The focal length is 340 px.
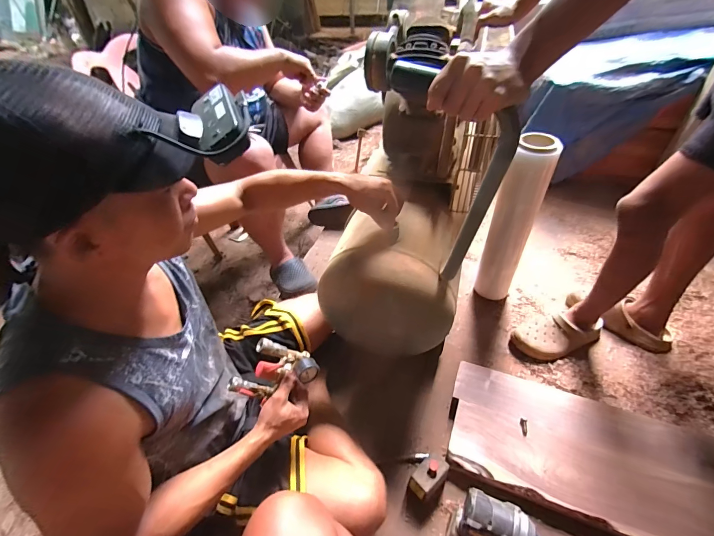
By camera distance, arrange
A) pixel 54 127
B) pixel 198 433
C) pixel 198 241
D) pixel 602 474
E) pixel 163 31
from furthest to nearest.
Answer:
pixel 198 241, pixel 163 31, pixel 602 474, pixel 198 433, pixel 54 127

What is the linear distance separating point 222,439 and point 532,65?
780 millimetres

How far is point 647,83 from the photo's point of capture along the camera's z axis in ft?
4.033

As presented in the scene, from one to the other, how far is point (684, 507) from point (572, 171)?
1.372 metres

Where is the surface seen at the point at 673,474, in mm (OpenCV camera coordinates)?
(660, 430, 703)

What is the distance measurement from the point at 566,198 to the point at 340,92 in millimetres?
1580

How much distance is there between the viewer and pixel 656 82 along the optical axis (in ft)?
3.996

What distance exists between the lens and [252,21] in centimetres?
118.3

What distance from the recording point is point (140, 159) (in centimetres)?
32.7

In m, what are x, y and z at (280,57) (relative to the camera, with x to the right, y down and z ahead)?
(-0.227, -0.626, 1.002)

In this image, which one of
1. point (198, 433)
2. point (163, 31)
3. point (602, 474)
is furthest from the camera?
point (163, 31)

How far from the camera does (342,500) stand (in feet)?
1.947

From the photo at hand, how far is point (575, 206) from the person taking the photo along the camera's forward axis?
1.631 m

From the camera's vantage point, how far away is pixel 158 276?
511mm

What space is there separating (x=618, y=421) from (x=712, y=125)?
633mm

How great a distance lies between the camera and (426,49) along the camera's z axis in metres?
0.616

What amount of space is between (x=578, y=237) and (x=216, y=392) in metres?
1.405

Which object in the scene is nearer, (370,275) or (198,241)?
(370,275)

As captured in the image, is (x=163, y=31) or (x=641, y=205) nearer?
(x=641, y=205)

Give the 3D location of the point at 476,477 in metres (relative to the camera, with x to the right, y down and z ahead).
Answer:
(0.260, 0.454, 0.733)

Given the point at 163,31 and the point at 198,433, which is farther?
the point at 163,31

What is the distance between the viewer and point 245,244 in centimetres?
174.5

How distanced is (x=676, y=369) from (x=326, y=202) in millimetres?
1278
